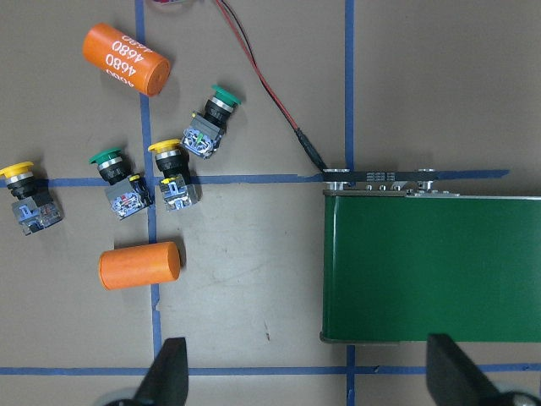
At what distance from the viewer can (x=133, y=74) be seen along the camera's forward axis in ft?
1.363

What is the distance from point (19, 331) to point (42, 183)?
19.1 cm

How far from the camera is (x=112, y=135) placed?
0.468 m

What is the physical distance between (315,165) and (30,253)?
366mm

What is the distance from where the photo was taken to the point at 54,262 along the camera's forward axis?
0.484 metres

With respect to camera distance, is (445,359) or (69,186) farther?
(69,186)

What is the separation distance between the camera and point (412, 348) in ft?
1.589

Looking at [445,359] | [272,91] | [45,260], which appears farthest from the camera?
[45,260]

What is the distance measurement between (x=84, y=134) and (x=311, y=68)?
281 mm

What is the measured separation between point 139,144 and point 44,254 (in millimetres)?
182

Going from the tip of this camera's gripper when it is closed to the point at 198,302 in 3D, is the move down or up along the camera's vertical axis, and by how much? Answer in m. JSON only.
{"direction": "down", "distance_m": 0.064}

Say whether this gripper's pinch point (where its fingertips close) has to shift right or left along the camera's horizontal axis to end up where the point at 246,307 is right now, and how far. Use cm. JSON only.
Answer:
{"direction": "left", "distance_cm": 4.5}

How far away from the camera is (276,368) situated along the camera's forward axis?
0.490 meters

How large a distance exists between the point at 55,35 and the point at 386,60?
38.6 cm

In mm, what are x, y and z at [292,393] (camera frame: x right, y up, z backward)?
(25, -238, -493)

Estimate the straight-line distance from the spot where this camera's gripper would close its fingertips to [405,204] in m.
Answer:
0.269

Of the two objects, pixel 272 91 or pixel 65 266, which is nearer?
pixel 272 91

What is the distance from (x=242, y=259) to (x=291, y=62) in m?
0.240

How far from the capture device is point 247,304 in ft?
1.585

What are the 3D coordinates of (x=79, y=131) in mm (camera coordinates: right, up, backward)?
(-230, 87, -468)

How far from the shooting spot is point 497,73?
451mm

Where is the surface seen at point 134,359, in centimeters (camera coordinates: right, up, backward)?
(-17.4, -19.5, -49.3)

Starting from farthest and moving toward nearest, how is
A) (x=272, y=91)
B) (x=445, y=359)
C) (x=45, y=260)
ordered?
1. (x=45, y=260)
2. (x=272, y=91)
3. (x=445, y=359)

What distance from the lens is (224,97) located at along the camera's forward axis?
1.416ft

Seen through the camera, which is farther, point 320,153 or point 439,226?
point 320,153

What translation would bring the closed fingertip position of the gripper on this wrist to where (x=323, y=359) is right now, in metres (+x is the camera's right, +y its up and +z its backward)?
(0.050, -0.136, -0.327)

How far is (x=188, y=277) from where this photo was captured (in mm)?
482
